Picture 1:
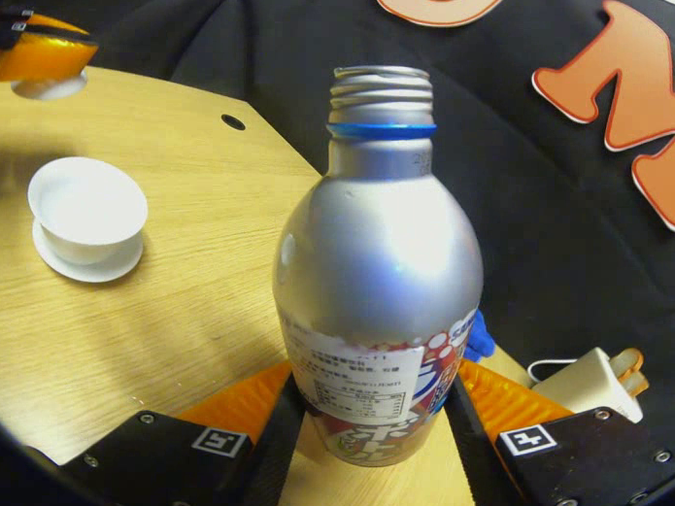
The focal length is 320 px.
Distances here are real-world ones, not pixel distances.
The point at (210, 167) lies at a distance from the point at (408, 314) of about 38.7 centimeters.
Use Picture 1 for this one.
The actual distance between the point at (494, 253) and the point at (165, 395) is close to 46.5 centimeters.
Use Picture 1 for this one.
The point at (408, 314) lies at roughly 7.3 centimeters from the camera.
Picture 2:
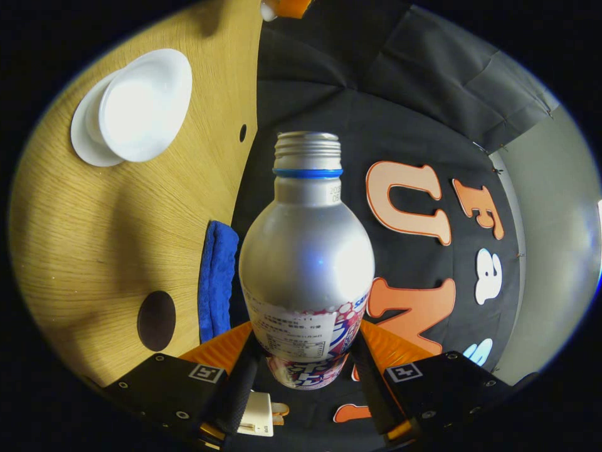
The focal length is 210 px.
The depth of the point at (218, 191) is 38.3 centimeters.
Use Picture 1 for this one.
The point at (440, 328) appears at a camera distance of 7.7 centimeters.
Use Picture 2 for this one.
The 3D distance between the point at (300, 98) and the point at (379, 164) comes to 34.1 centimeters.
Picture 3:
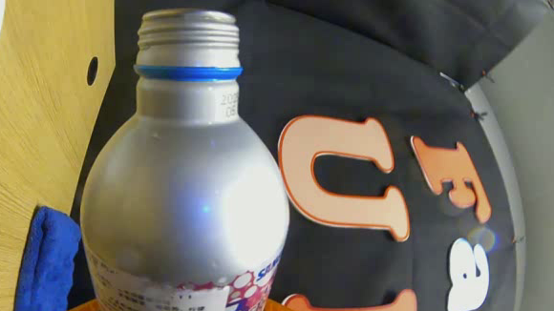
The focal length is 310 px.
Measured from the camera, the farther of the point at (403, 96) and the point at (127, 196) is the point at (403, 96).
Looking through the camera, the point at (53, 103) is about 29.4 centimeters away.
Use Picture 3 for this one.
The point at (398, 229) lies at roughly 57.7 centimeters from the camera.
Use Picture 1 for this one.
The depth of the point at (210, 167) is 37.9 centimeters.
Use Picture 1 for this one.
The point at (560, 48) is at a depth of 26.6 centimeters.
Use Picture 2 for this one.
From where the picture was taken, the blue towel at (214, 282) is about 34.3 centimeters away.
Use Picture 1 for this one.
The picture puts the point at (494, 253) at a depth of 44.1 centimeters.
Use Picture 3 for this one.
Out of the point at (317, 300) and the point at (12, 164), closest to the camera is the point at (12, 164).
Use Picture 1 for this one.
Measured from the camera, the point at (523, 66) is 31.3 centimeters away.
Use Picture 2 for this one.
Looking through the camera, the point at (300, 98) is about 52.0 centimeters away.
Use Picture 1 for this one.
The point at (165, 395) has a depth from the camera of 15.9 centimeters.
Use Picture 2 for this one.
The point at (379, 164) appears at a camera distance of 53.1 centimeters.
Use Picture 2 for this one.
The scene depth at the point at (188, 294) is 27.8 centimeters.
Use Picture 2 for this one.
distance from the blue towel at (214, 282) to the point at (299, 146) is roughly 35.2 centimeters
